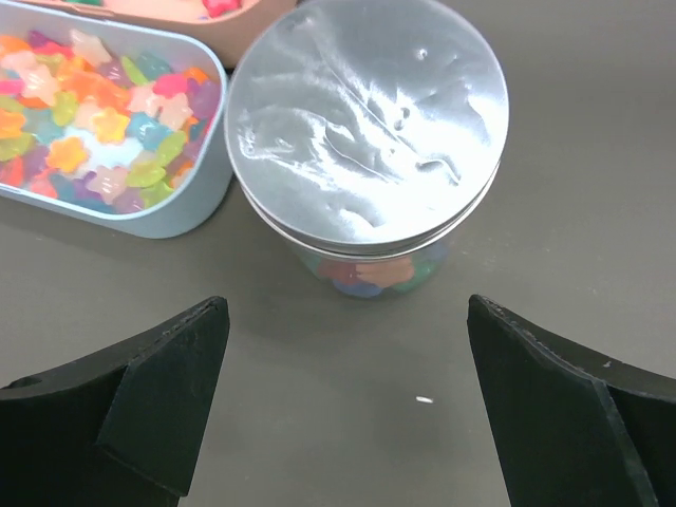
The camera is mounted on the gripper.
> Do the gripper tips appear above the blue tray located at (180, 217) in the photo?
no
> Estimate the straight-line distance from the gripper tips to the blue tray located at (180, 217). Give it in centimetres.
10.4 cm
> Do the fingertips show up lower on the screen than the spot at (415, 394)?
no
